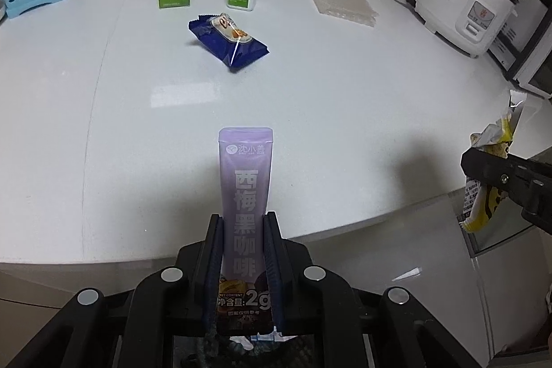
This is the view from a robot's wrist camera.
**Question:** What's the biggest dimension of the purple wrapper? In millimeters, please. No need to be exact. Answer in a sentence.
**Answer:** End to end, the purple wrapper spans about 75 millimetres.

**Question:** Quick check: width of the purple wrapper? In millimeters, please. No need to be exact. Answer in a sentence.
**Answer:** The breadth of the purple wrapper is about 20 millimetres.

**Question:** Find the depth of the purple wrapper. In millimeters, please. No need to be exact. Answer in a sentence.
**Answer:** Relative to the camera, the purple wrapper sits at a depth of 133 millimetres.

